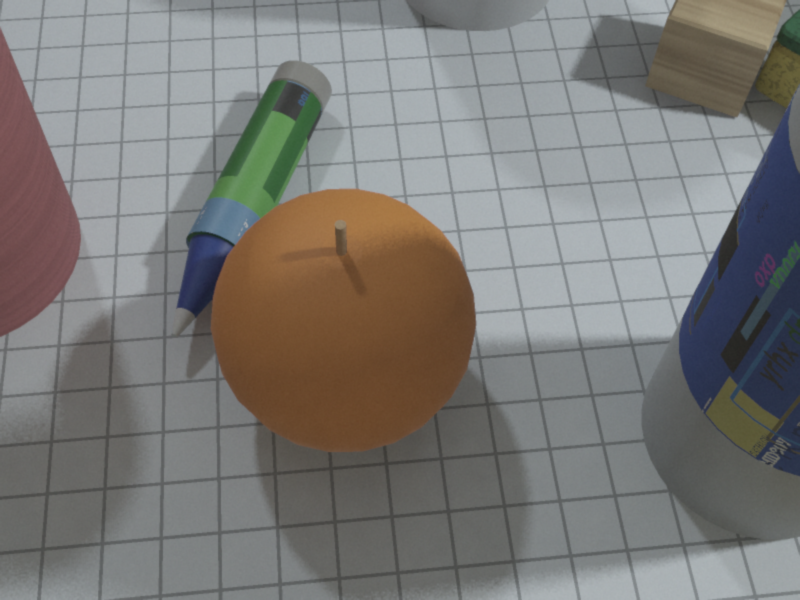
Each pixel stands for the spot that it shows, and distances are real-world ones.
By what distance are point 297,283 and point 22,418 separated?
97mm

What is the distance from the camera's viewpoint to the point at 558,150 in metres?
0.325

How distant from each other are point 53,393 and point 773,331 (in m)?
0.185

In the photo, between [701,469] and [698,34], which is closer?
[701,469]

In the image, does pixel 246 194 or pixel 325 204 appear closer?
pixel 325 204

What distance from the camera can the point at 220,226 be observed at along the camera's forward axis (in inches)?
11.16

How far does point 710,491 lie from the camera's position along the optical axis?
0.821 ft

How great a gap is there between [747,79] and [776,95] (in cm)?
2.1

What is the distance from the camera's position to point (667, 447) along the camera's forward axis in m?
0.258

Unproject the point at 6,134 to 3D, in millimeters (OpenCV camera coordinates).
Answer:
(-94, -39, 244)

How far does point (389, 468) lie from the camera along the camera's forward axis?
0.876 ft

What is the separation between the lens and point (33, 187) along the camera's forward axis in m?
0.262

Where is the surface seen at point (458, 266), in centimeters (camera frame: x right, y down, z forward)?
(1.4, -0.8, 24.5)

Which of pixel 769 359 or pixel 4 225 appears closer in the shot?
pixel 769 359

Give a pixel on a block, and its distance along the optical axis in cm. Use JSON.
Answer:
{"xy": [714, 50], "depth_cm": 31.6}

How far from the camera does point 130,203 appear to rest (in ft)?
1.018

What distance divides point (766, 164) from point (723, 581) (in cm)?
11.5

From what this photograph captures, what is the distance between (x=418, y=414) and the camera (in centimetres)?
24.0
